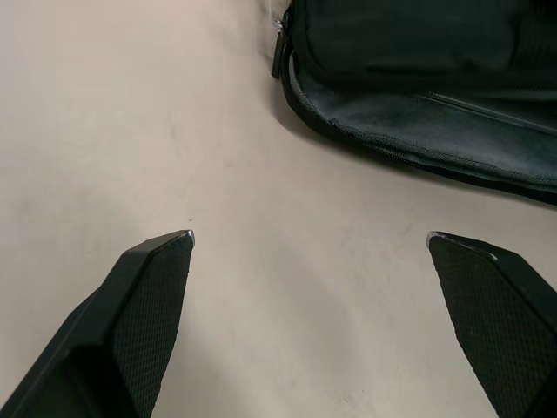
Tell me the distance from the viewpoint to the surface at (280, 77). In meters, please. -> ~0.222 m
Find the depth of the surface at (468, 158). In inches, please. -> ~7.7 in
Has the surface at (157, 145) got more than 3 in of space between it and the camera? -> yes
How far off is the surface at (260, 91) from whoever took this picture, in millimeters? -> ~214 mm
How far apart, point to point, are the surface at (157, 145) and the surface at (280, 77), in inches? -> ~3.7 in
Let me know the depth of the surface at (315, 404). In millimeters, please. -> ~125 mm
